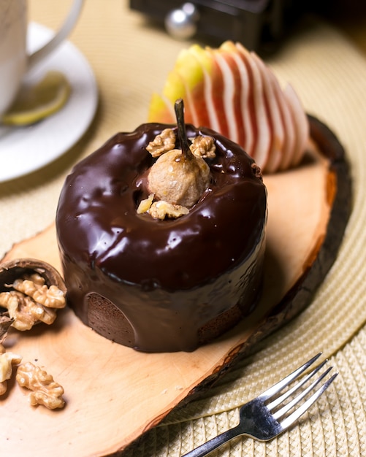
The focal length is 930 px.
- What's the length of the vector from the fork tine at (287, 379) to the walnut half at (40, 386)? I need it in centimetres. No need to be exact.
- 11 centimetres
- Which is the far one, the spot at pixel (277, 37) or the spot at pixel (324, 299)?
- The spot at pixel (277, 37)
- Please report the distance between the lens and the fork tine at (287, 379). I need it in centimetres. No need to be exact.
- 42 centimetres
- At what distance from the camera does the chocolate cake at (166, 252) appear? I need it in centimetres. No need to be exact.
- 40 centimetres
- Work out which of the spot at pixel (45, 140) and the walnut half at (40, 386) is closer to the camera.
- The walnut half at (40, 386)
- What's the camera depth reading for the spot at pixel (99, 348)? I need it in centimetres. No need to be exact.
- 43 centimetres
